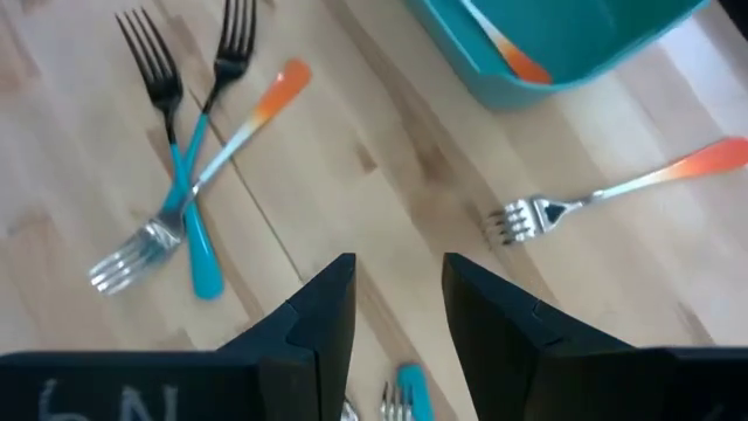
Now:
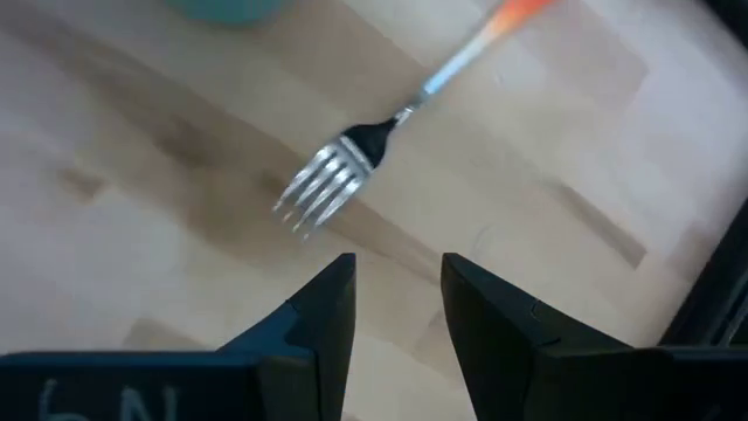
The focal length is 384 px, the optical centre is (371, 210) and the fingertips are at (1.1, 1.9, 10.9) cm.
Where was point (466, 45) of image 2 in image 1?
[643, 176]
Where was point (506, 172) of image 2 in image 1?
[642, 277]
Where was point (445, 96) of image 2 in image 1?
[613, 204]
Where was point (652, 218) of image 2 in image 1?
out of view
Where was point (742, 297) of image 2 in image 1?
out of view
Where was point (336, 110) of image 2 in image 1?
[533, 182]
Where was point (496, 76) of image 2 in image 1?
[661, 204]
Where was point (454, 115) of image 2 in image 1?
[614, 220]
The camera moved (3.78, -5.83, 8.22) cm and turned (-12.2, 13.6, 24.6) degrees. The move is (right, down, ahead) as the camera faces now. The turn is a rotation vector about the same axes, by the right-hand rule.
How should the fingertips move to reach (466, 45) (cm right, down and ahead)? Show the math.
In image 1: (643, 176)
Lens distortion: small
With the camera's turn undone = (643, 176) rotated by (12.2, -13.6, -24.6) degrees = (487, 14)
Parallax in y = 14 − 45 = -31 px
Pixels from centre = 14 − 210 = -196 px
Depth = (focal length × move down − pixels from centre × move ahead) / parallax = (384 × (-5.83) − (-196) × 8.22) / (-31) = (-2238.72 − (-1611.12)) / (-31) = -627.6 / (-31) = 20.2 cm
Right of the camera = (x − centre x) × depth / focal length = (466 − 371) × 20.2 / 384 = 5.0 cm
Down from the camera = (y − centre y) × depth / focal length = (45 − 210) × 20.2 / 384 = -8.7 cm
From the fingertips = (right, down, depth) − fingertips = (5.0, -8.7, 20.2) − (1.1, 1.9, 10.9) = (3.9, -10.6, 9.3) cm
Between the fingers? no
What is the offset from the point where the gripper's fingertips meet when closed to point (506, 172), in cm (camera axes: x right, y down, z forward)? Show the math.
In image 1: (642, 277)
Lens distortion: small
With the camera's turn undone = (642, 277) rotated by (12.2, -13.6, -24.6) degrees = (514, 106)
Parallax in y = 106 − 172 = -66 px
Pixels from centre = 106 − 210 = -104 px
Depth = (focal length × move down − pixels from centre × move ahead) / parallax = (384 × (-5.83) − (-104) × 8.22) / (-66) = (-2238.72 − (-854.88)) / (-66) = -1383.84 / (-66) = 21.0 cm
Right of the camera = (x − centre x) × depth / focal length = (506 − 371) × 21.0 / 384 = 7.4 cm
Down from the camera = (y − centre y) × depth / focal length = (172 − 210) × 21.0 / 384 = -2.1 cm
From the fingertips = (right, down, depth) − fingertips = (7.4, -2.1, 21.0) − (1.1, 1.9, 10.9) = (6.3, -4.0, 10.1) cm
Between the fingers? no
